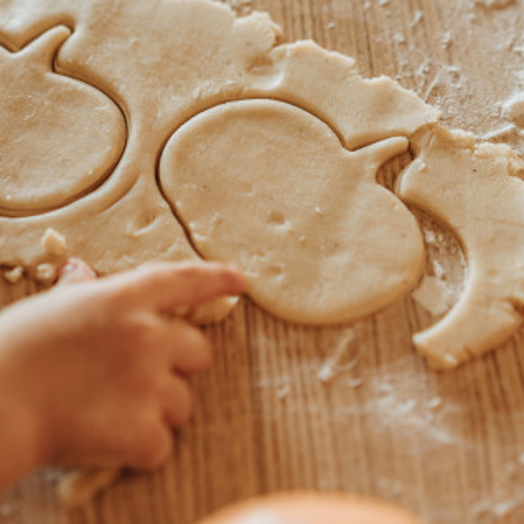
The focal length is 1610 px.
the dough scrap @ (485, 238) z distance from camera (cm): 49
